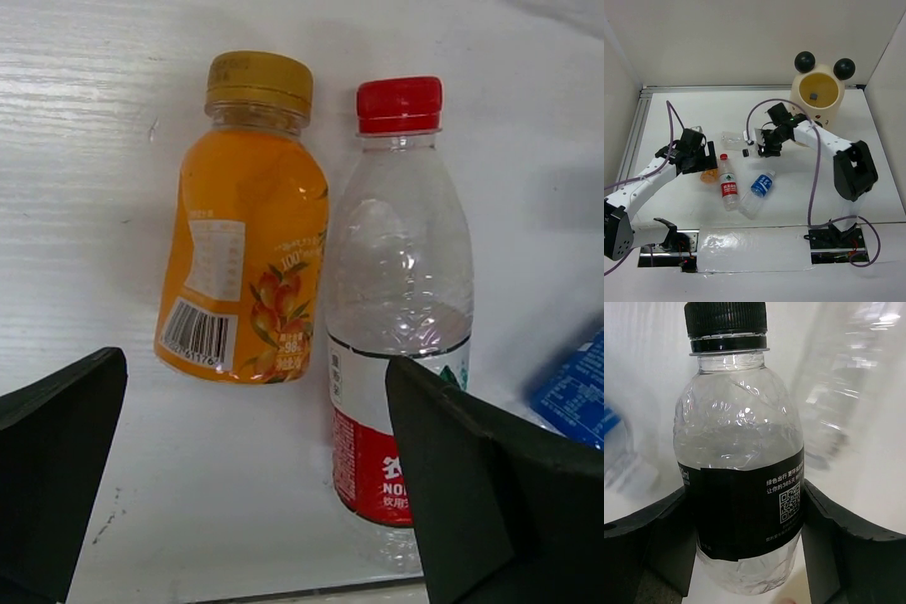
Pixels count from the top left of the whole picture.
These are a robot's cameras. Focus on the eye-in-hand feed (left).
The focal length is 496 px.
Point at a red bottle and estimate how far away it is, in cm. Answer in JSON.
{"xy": [393, 315], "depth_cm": 19.5}
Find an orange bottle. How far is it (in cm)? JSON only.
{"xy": [242, 239], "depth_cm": 16.4}
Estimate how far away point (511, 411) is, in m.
0.293
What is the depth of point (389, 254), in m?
0.192
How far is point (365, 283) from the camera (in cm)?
19.6
